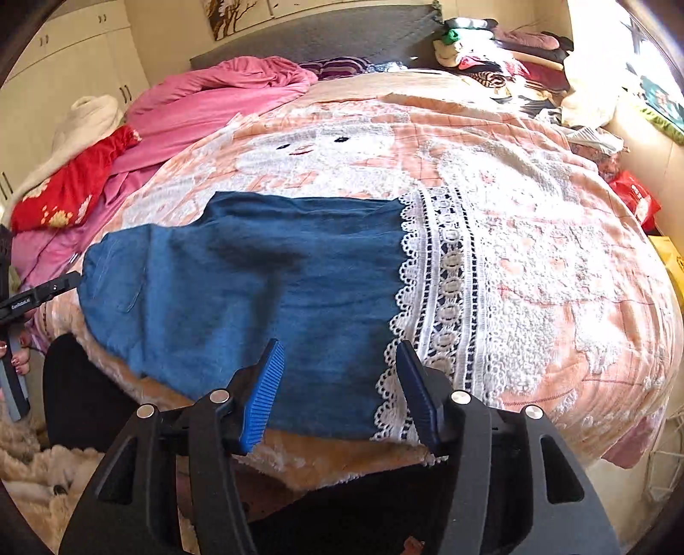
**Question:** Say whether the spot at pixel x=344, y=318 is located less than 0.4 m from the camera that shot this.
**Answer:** Yes

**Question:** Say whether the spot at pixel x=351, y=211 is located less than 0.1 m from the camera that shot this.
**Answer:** No

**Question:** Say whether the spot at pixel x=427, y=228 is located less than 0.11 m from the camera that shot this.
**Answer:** No

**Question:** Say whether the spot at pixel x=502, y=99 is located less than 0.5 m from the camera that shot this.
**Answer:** No

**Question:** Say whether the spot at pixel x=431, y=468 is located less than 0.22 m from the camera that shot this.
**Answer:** Yes

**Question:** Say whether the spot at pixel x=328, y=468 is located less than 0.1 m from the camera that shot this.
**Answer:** No

